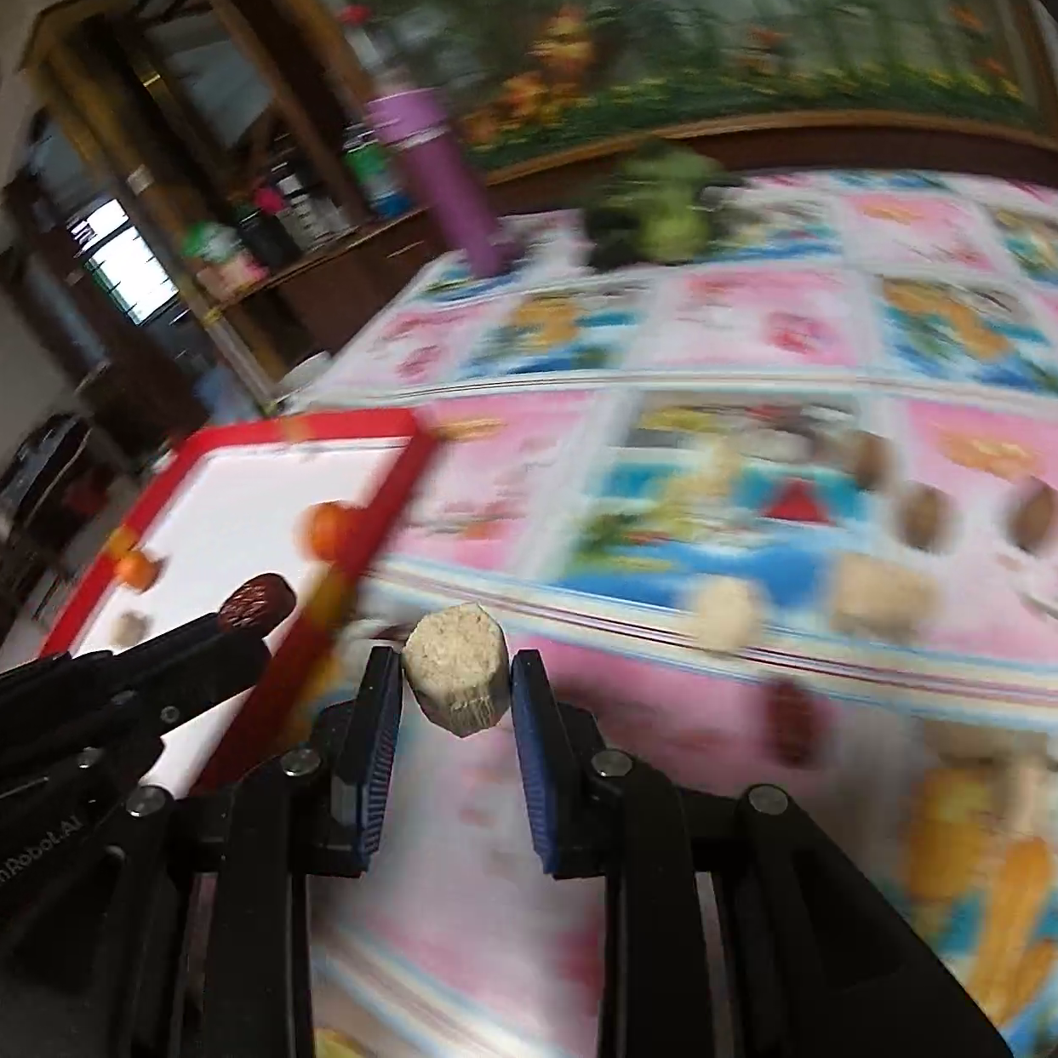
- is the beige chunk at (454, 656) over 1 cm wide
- Yes
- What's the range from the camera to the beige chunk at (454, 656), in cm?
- Roughly 11.5 cm.
